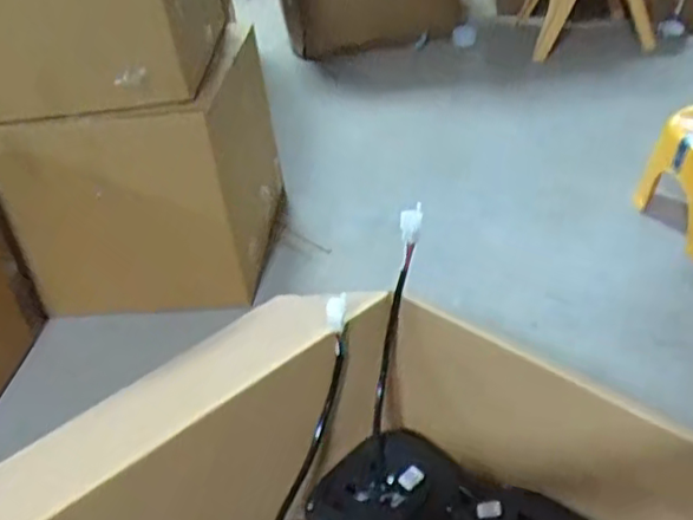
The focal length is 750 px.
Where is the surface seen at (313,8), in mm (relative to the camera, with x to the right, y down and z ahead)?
(-104, -787, 2352)

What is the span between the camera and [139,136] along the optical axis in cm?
115.1

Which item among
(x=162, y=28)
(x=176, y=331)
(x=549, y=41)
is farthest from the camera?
(x=549, y=41)

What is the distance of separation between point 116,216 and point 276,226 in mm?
351

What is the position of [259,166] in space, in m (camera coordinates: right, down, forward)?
(-0.190, -0.204, 1.625)

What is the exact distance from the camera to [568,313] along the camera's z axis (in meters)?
1.274

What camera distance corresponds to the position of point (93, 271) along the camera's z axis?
4.341 feet

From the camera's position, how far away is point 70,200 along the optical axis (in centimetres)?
123.6

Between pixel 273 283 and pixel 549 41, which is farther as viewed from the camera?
pixel 549 41

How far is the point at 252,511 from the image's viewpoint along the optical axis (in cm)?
75.1

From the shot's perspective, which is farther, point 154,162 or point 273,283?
point 273,283

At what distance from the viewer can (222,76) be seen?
142.1cm

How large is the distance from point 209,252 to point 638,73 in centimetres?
118.3

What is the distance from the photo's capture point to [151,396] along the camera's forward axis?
0.795m

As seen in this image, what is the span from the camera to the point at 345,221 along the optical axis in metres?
1.621

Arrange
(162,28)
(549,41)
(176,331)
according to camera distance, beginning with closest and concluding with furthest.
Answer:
(162,28) → (176,331) → (549,41)

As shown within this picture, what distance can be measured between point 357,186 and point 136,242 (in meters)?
0.529

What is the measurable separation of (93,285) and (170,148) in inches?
13.08

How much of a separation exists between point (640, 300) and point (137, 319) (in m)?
0.838

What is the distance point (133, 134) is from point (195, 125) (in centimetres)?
9.6

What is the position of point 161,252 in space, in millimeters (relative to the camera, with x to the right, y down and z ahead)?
(-325, -13, 1307)

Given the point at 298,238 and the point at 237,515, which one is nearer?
the point at 237,515

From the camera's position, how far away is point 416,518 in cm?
71.1
